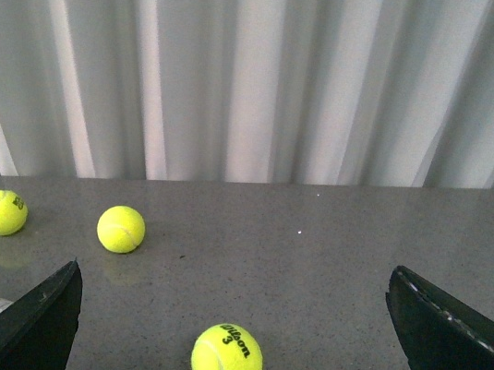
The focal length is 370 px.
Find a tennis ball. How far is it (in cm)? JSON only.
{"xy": [226, 360], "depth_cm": 32.4}
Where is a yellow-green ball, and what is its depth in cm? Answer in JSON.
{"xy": [2, 212], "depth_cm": 53.9}
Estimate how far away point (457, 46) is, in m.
0.586
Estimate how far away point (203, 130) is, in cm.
70.2
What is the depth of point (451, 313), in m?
0.078
